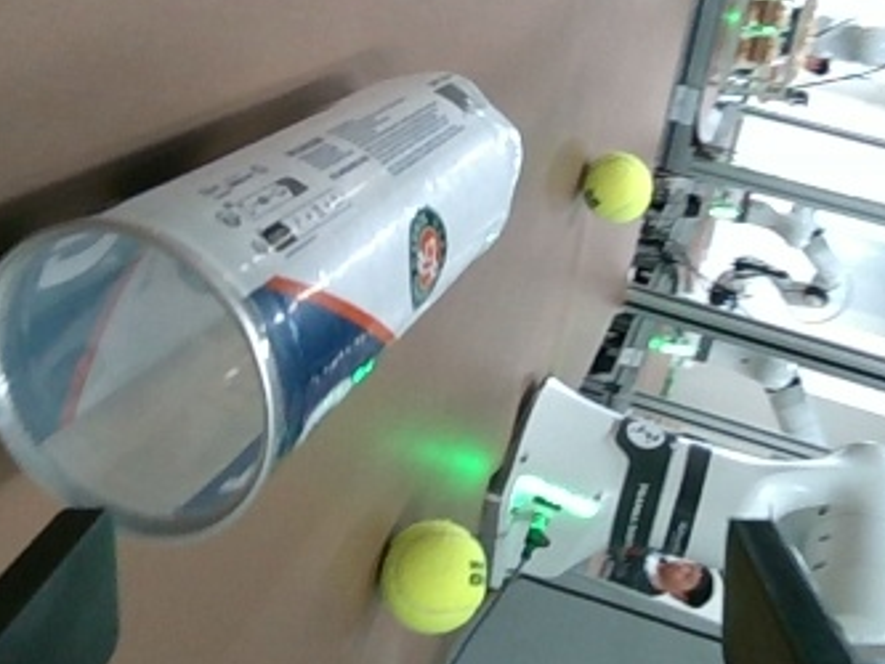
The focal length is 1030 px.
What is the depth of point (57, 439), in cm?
24.0
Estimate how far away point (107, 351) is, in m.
0.241
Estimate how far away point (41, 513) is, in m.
0.273
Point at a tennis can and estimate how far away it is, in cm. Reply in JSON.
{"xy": [256, 296], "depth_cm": 22.2}
